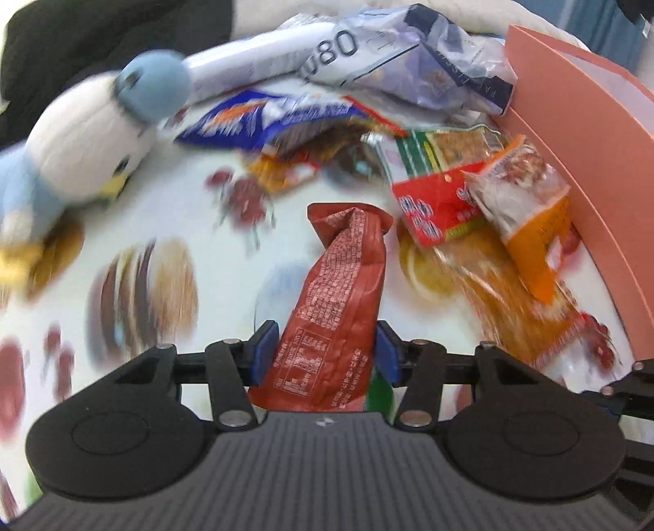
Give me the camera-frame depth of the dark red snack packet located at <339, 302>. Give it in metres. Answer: 0.143 metres.
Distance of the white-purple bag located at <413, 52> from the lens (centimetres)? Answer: It's about 22.8 centimetres away.
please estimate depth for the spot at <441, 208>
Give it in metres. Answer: The spot at <441, 208> sits about 0.207 metres away.
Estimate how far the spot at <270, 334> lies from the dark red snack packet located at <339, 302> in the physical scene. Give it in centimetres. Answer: 3.6 centimetres
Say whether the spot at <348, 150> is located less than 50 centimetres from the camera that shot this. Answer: Yes.
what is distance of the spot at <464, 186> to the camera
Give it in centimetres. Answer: It's roughly 20.8 centimetres from the lens.
